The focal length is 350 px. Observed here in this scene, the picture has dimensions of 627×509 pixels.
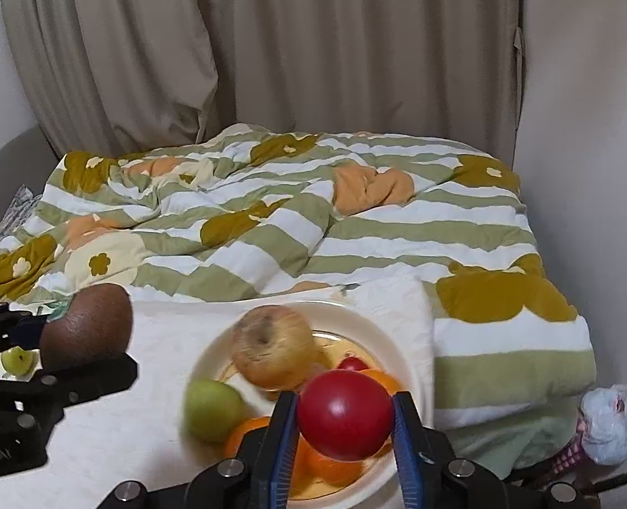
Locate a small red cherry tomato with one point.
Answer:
[352, 364]

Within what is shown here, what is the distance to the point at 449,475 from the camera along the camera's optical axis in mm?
59

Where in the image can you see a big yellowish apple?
[274, 346]

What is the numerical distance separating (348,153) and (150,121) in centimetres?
87.0

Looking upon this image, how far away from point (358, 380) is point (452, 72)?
53.76 inches

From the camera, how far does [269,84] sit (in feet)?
4.141

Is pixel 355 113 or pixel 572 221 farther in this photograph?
pixel 355 113

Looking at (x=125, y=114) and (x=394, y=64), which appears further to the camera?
(x=125, y=114)

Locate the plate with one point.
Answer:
[394,349]

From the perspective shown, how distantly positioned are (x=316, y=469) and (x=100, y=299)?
17.7 centimetres

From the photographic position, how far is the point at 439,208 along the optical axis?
78.8cm

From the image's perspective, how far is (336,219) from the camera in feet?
2.688

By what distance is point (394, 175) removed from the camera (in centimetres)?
87.5

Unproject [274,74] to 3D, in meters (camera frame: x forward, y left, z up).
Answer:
(1.242, 0.167, 0.727)

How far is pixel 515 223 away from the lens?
0.699 m

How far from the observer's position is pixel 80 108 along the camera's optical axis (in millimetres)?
1265

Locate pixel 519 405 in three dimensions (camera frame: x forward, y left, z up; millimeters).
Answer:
(383, -286, -200)

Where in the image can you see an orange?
[246,432]

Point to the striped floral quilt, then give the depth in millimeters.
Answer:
(285,223), 727 millimeters

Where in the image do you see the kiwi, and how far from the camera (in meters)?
[88,327], 0.132 meters

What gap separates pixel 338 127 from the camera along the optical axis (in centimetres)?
136.2

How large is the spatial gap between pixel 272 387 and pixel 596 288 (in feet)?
2.497

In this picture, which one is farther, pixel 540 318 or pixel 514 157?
pixel 514 157
